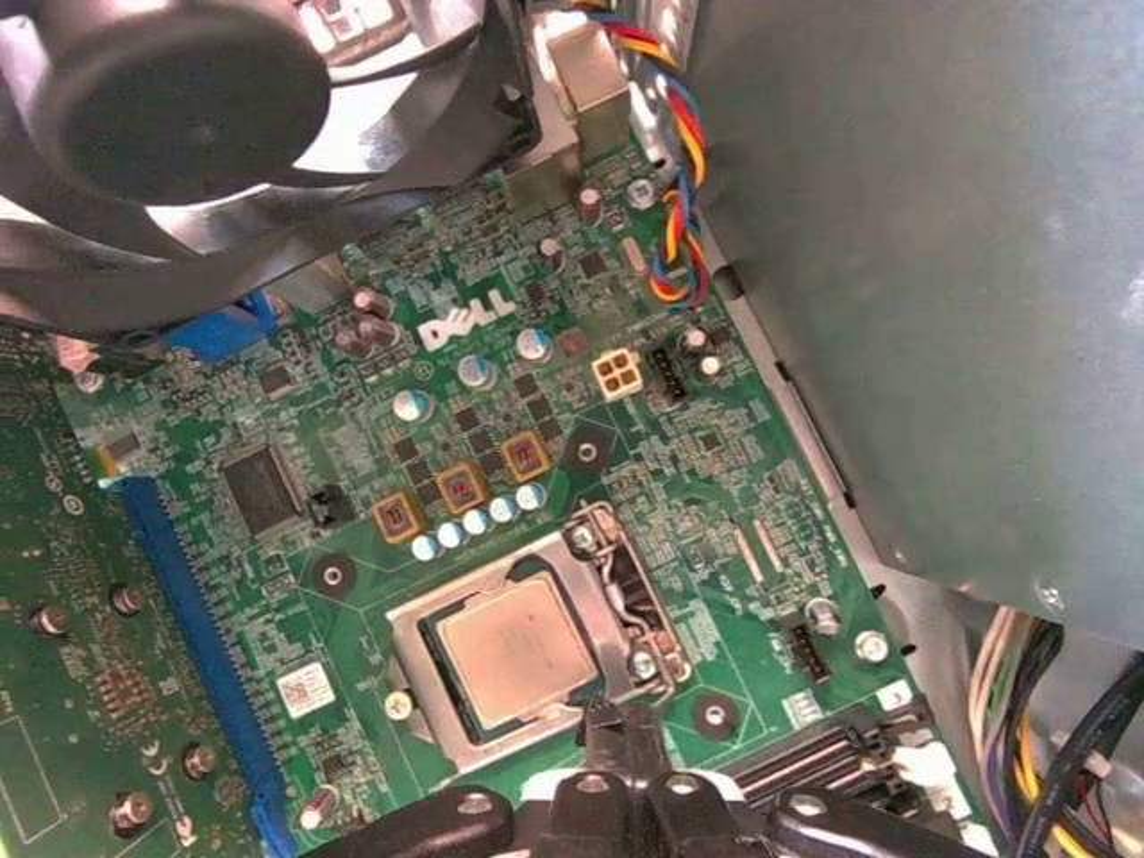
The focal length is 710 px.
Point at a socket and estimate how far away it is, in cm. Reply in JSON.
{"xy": [617, 574], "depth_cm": 18.4}
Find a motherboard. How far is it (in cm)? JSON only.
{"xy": [749, 465], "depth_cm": 18.7}
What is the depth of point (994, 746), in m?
0.172
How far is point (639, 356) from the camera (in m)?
0.186
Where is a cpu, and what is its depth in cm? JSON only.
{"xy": [515, 647], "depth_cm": 18.0}
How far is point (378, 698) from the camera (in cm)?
18.8
